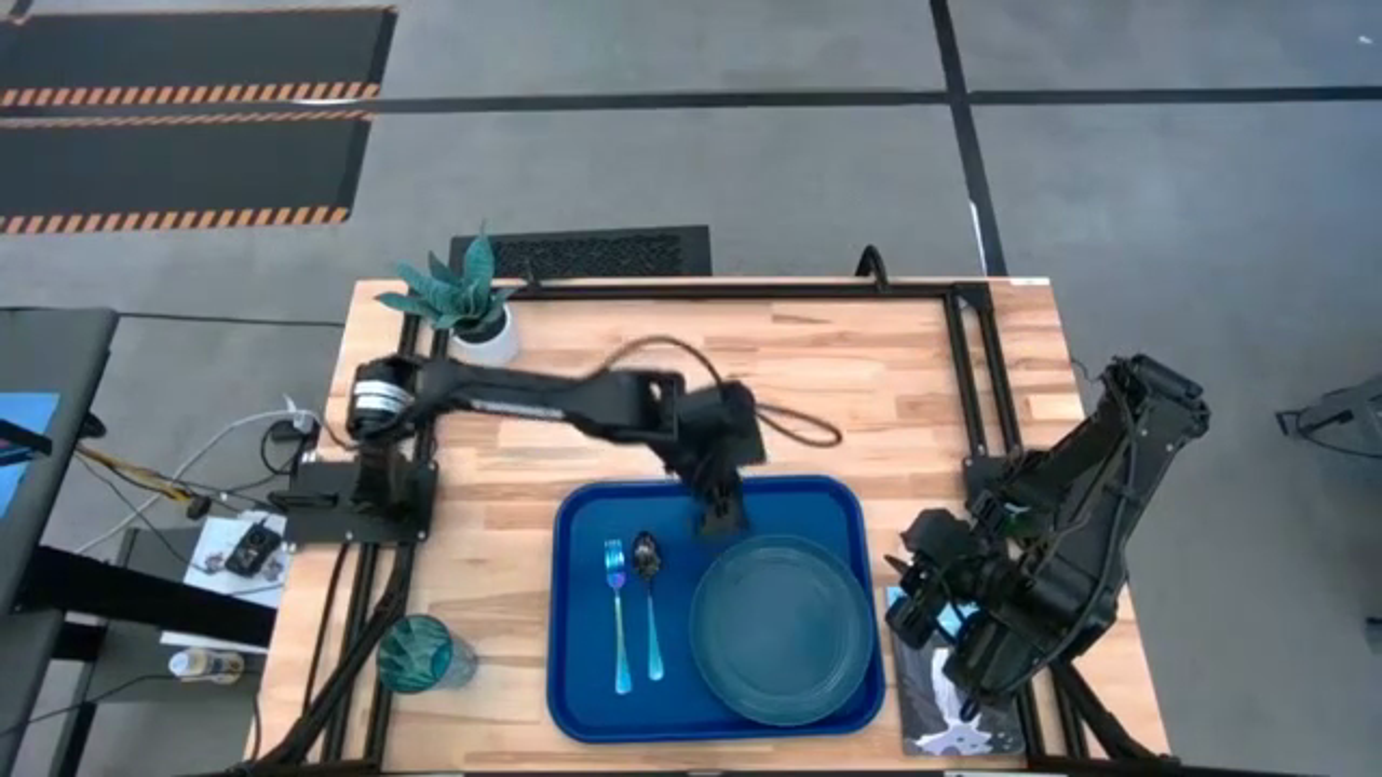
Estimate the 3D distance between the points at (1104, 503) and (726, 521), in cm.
36.3
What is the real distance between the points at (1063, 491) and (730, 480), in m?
0.419
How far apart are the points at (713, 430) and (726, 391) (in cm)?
4.4
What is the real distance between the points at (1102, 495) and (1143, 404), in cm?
9.8
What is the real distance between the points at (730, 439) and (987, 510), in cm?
28.7
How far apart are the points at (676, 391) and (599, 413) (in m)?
0.093
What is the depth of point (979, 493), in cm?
72.8
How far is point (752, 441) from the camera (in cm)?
79.6
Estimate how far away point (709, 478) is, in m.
0.810
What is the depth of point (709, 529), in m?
0.769
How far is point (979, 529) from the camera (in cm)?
72.8
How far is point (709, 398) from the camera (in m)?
0.715
